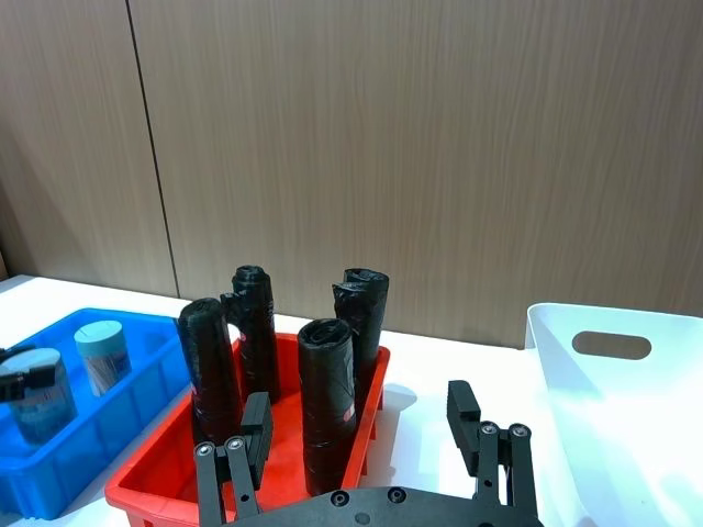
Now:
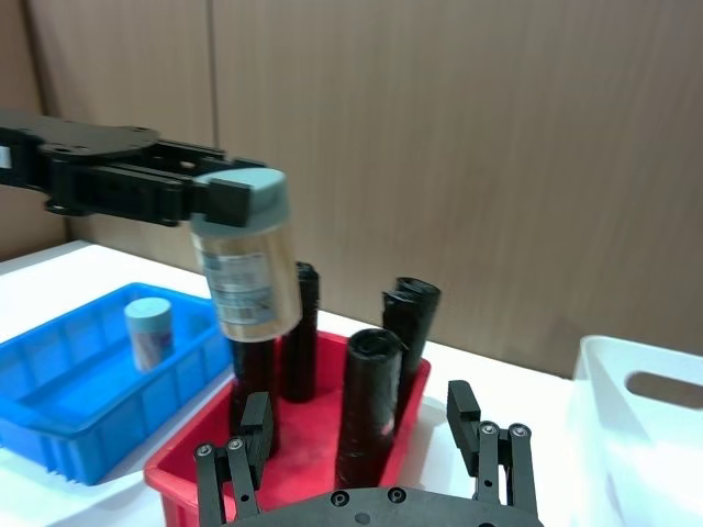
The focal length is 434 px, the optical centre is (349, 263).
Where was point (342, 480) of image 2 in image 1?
[311, 472]
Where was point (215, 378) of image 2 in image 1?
[179, 392]
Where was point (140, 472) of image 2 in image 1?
[102, 497]
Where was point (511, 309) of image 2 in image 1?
[462, 289]
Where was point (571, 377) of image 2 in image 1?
[523, 346]
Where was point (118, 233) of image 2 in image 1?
[63, 263]
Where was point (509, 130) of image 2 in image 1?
[438, 118]
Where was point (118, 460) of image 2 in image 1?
[79, 491]
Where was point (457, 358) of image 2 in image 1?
[415, 342]
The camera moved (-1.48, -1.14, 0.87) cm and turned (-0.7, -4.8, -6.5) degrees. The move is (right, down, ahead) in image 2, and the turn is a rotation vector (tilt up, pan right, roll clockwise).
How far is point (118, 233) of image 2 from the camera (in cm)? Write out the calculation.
Same point in image 1: (63, 263)
Lens distortion: small
With the camera's turn undone = (63, 263) rotated by (0.7, 4.8, 6.5) degrees = (114, 229)
Shift in x = 114 − 118 = -4 px, too small to triangulate
Depth ≈ 85.5 cm
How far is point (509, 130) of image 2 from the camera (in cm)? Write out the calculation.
Same point in image 1: (438, 118)
Lens distortion: small
With the camera's turn undone = (438, 118) rotated by (0.7, 4.8, 6.5) degrees = (494, 122)
Shift in x = 494 − 509 = -15 px
Pixels from centre = 494 − 349 = 145 px
Depth = (focal length × move right − pixels from centre × move ahead) ÷ shift = (434 × (-1.48) − 145 × 0.87) ÷ (-15) = (-642.32 − 126.15) ÷ (-15) = -768.47 ÷ (-15) = 51.2 cm
